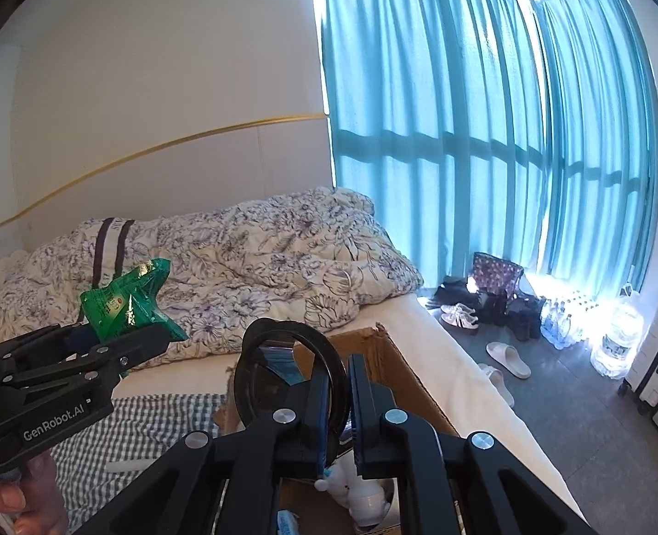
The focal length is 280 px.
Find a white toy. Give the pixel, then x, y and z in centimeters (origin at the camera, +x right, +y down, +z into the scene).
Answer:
(356, 484), at (2.9, 23.9, 24.7)

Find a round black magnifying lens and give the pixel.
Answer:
(288, 373)

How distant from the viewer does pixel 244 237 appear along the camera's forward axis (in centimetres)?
81.6

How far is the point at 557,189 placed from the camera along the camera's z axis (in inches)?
58.72

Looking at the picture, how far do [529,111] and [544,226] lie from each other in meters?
0.850

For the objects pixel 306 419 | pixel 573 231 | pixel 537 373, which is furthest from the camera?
pixel 573 231

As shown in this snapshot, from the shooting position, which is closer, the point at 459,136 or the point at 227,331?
the point at 227,331

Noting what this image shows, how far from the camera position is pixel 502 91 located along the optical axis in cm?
127.3

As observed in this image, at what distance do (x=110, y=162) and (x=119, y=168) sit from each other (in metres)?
0.079

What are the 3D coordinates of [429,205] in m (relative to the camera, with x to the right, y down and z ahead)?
(0.561, -0.354, 1.499)

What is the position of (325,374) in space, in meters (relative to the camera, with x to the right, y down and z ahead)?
(-0.001, 0.037, 0.094)

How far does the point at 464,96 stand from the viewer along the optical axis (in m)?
1.286

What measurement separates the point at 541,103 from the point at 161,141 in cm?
230.9

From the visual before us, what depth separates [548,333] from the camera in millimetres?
1218

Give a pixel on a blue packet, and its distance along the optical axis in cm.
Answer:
(288, 526), 21.3 cm

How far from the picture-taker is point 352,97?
122.5cm

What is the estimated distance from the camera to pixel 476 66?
120.4 cm

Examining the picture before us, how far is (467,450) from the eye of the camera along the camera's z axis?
0.057m

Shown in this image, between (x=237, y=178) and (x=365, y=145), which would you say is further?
(x=365, y=145)

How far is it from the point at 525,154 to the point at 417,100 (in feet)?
2.813
